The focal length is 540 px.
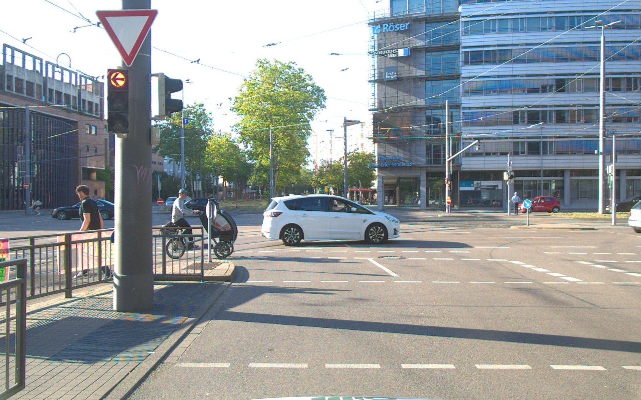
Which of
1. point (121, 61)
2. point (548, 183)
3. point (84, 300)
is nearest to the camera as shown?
point (121, 61)

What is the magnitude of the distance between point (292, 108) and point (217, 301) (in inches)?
2453

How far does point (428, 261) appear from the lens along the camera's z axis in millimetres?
13310

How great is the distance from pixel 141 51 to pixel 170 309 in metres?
3.39

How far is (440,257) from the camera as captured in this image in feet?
46.9

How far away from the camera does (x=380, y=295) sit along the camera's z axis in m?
8.65

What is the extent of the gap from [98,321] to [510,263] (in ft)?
31.8

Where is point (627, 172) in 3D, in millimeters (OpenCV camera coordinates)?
(33614, -2554, 60133)

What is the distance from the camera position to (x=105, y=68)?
735 centimetres

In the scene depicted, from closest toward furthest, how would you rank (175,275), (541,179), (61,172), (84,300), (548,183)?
(84,300) → (175,275) → (541,179) → (548,183) → (61,172)

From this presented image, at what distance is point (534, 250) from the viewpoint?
1621 cm

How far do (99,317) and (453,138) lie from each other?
192ft

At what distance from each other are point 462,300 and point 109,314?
16.7 feet

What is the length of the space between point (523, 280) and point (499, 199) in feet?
177

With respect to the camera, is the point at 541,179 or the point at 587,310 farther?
the point at 541,179

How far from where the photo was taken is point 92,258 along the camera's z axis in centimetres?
895

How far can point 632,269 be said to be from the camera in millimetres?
12240

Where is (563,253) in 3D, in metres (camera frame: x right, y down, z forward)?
(6.83, 1.54, 15.47)

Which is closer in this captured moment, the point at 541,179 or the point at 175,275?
the point at 175,275

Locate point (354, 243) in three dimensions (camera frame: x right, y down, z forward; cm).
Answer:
(97, 151, 1837)

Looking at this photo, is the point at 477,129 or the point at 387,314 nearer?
the point at 387,314

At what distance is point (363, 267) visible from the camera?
39.4 feet

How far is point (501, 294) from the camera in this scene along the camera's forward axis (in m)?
8.84
